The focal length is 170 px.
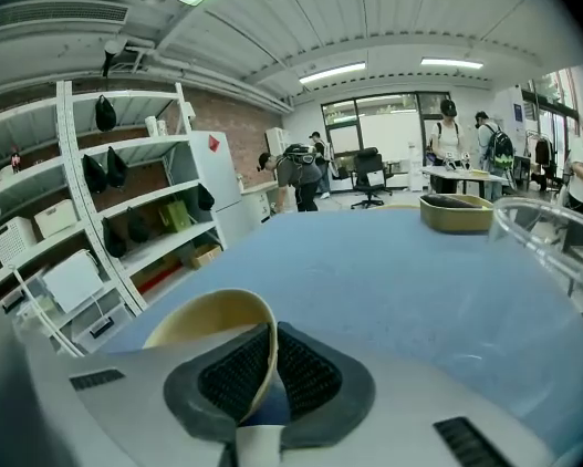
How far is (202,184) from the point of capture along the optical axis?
1392mm

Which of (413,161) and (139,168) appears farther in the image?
(413,161)

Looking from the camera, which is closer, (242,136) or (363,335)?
(363,335)

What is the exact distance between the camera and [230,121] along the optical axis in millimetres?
2579

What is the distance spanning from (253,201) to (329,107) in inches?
151.27

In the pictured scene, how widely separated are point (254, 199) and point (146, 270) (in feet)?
5.506

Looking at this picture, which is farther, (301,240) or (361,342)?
(301,240)

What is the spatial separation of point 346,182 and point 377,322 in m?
4.786

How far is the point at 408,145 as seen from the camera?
349.4 centimetres

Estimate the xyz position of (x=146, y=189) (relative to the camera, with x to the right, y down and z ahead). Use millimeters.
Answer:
(-1532, -491, 1387)

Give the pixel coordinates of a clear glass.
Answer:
(561,247)

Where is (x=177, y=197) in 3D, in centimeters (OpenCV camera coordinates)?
(-129.5, -42.8, 164.7)

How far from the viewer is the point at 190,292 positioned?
0.243 m

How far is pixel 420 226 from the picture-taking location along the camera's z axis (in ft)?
1.096

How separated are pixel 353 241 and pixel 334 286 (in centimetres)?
13.2

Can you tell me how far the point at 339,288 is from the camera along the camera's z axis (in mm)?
214

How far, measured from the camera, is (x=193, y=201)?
157.4 centimetres

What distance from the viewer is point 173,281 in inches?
54.96
